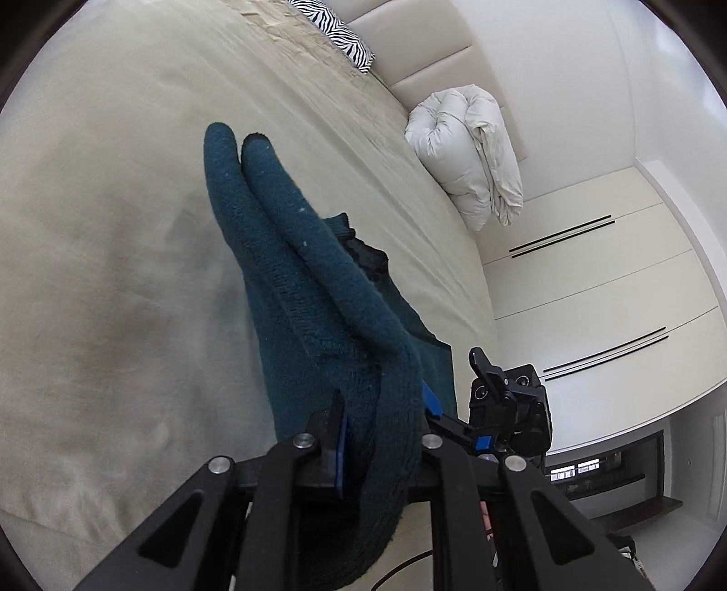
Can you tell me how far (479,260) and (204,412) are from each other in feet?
4.615

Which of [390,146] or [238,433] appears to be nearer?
[238,433]

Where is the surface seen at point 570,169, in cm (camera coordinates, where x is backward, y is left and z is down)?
(-158.7, -169.8, -117.5)

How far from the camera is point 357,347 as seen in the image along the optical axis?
0.097m

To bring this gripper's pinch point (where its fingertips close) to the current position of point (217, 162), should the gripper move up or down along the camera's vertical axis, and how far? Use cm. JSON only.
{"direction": "up", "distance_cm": 10.2}

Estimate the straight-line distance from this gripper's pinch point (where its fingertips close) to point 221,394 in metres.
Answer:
0.102

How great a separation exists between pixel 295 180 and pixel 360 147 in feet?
0.992

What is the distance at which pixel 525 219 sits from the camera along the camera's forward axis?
75.52 inches

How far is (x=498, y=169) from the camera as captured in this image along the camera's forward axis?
996 mm

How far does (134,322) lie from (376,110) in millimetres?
1010

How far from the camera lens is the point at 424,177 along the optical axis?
965mm

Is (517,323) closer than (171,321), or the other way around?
(171,321)

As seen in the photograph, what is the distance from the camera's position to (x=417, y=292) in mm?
505

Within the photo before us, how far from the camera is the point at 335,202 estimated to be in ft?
1.183

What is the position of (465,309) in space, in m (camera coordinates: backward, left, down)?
(-0.762, -0.289, -0.009)

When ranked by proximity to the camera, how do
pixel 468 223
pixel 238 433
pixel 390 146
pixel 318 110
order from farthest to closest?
pixel 468 223, pixel 390 146, pixel 318 110, pixel 238 433

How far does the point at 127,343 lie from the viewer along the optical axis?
116 millimetres

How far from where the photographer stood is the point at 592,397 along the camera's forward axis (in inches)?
48.41

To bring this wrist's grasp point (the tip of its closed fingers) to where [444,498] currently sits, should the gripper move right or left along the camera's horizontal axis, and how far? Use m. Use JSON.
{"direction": "right", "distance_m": 0.019}

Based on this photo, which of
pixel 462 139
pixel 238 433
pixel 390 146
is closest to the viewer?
pixel 238 433

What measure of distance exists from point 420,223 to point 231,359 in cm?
61.7

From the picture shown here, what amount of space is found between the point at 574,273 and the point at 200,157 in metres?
2.145

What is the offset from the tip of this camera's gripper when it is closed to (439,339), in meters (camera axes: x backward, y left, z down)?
(-0.395, -0.145, 0.017)

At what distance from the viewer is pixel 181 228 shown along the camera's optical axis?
16.5cm

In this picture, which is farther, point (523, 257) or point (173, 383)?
point (523, 257)

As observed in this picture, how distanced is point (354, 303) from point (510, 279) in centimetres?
210.6

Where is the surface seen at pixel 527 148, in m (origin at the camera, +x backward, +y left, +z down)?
(-1.517, -1.192, -1.195)
